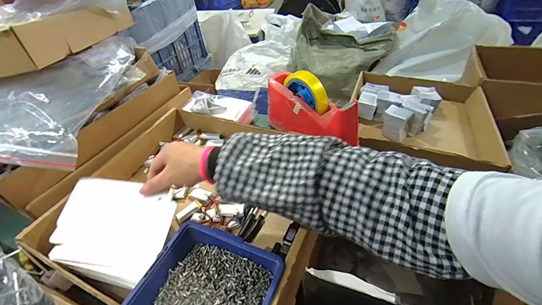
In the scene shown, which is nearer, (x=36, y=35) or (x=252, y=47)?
(x=36, y=35)

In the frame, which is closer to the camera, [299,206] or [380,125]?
[299,206]

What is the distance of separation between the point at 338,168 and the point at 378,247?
8.4 cm

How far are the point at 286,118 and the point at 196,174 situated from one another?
253mm

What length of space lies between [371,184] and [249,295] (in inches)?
7.19

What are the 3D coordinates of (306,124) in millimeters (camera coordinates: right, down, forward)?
(66, -52, 491)

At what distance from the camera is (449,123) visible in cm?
78.7

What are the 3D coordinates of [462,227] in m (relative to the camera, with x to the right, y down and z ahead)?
(0.147, 0.058, 0.205)

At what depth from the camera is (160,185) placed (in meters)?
0.345

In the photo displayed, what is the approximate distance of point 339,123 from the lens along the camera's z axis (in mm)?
438

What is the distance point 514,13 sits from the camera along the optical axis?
197.3cm

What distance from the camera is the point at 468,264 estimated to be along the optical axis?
8.30 inches

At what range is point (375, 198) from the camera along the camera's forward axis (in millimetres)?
258

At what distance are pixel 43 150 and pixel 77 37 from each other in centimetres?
24.4

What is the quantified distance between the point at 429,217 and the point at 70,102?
511 millimetres

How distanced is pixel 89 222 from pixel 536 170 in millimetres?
939

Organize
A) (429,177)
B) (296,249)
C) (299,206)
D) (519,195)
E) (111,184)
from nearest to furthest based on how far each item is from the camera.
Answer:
1. (519,195)
2. (429,177)
3. (299,206)
4. (296,249)
5. (111,184)

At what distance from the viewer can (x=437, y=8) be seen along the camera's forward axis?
1.139 meters

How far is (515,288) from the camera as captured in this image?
7.52 inches

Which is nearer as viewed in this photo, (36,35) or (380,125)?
(36,35)

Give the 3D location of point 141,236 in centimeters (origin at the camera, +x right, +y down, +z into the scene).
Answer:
(-16.8, 10.9, 34.6)

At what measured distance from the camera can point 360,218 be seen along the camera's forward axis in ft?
0.853

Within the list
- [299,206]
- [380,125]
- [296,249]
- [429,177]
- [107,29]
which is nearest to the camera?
[429,177]
